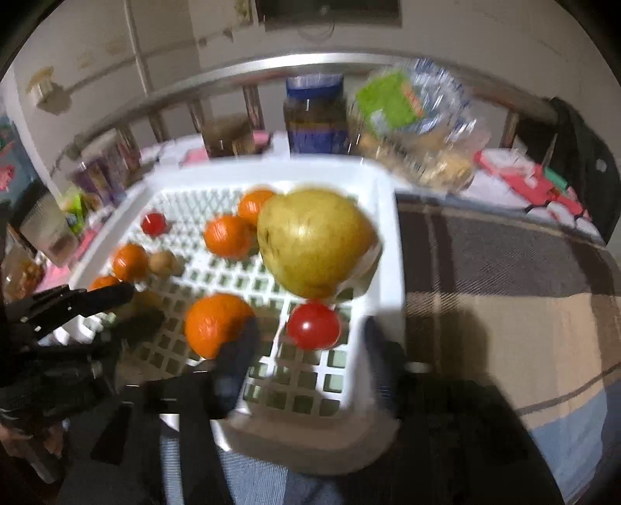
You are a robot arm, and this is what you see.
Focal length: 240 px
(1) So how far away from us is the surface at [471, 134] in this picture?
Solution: 8.1in
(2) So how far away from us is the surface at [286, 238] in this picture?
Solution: 4.5in
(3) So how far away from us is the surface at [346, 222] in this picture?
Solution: 4.5in
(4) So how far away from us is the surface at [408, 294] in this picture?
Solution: 6.6in
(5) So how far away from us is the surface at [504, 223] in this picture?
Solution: 8.0in
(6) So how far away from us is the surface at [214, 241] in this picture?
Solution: 6.7in
